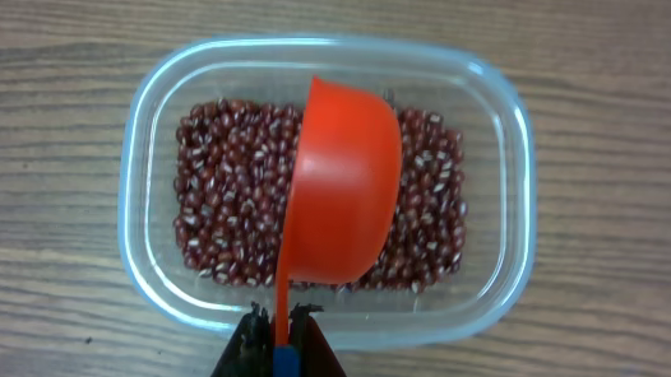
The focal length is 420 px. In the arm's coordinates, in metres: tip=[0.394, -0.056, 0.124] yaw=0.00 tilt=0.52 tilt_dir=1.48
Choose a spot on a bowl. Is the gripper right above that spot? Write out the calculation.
Bowl: at (260, 69)
Going straight down, the gripper lands at: (279, 278)
Offset right in the image ≈ -0.009 m
Offset up in the image ≈ 0.089 m
Image right, in the arm's axes = (cos(yaw), sin(yaw)) = (cos(0.00), sin(0.00)) = (1.000, 0.000)
Image up, in the arm's axes = (-sin(yaw), cos(yaw)) = (0.000, 1.000)
Move = offset right · image right + offset up · image up = -0.009 · (1.000, 0.000) + 0.089 · (0.000, 1.000) = (-0.009, 0.089) m
New position = tip + move = (0.394, -0.056) + (-0.009, 0.089) = (0.385, 0.033) m
Distance to move = √((-0.009)² + 0.089²) = 0.089 m
Lined up (within 0.02 m)? 0.089 ≥ 0.02, so no
